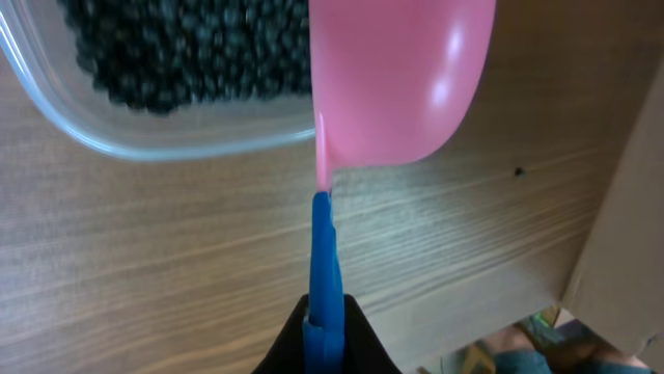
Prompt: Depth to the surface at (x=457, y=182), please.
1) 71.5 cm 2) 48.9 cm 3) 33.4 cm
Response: 3)

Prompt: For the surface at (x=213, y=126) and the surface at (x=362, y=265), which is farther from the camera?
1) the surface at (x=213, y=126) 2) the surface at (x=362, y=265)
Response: 2)

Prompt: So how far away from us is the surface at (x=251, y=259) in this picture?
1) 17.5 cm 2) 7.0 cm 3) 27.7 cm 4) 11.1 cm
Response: 3)

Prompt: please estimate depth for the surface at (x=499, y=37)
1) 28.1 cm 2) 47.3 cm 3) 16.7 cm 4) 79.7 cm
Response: 1)

